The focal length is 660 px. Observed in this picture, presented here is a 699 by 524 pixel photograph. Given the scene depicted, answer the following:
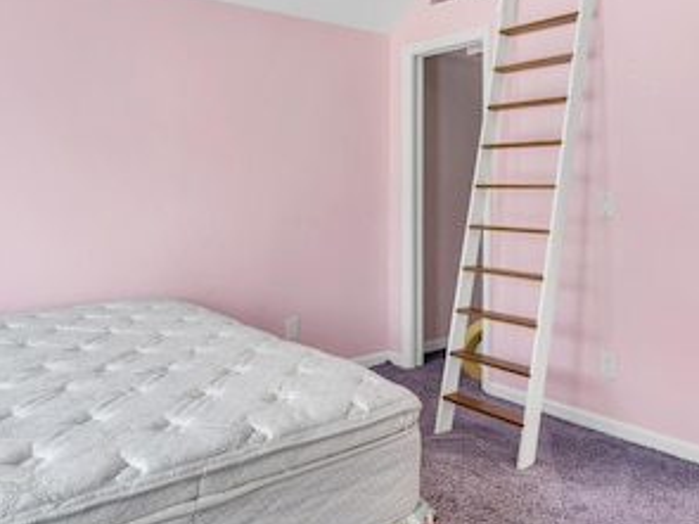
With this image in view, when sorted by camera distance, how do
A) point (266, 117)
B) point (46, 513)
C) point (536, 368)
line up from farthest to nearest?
point (266, 117) → point (536, 368) → point (46, 513)

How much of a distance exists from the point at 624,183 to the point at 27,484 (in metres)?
2.41

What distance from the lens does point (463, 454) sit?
2761 mm

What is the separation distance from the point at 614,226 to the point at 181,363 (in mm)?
1877

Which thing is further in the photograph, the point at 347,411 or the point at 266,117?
the point at 266,117

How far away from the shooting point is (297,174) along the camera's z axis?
3506 millimetres

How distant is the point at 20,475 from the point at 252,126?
2.27 m

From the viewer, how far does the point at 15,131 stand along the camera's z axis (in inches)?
105

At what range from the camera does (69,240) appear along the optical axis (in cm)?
286

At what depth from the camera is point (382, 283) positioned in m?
3.93

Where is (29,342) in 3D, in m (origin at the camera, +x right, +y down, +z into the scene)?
(-1.06, 0.25, 2.27)

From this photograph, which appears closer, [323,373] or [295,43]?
[323,373]

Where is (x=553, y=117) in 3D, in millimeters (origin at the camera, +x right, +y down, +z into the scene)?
(955, -683, 2974)

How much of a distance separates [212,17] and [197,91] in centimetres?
37

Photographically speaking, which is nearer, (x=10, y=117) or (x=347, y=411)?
(x=347, y=411)

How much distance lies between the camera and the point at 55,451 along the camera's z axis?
143 cm

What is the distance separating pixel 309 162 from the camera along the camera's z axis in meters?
3.54

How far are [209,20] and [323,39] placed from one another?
2.19ft

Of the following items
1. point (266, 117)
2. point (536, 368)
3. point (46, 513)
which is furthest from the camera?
point (266, 117)

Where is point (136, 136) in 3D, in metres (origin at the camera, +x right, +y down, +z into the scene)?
(-0.96, -0.58, 2.96)

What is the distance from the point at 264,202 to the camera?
3406 mm

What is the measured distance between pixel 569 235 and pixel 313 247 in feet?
4.49

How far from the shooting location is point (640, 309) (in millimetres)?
2760
